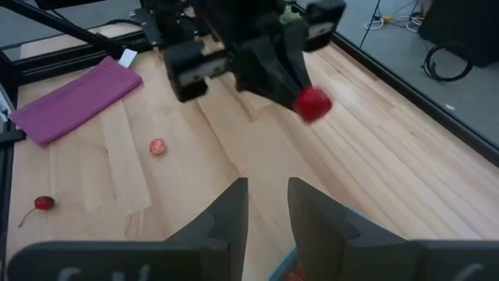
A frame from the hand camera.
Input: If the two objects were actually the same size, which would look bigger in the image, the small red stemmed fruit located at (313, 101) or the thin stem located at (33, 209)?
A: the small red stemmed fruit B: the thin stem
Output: A
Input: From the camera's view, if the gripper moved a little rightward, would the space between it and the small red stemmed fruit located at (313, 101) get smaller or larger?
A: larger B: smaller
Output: B
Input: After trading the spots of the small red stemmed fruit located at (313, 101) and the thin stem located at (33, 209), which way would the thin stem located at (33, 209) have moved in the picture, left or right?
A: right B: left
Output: A
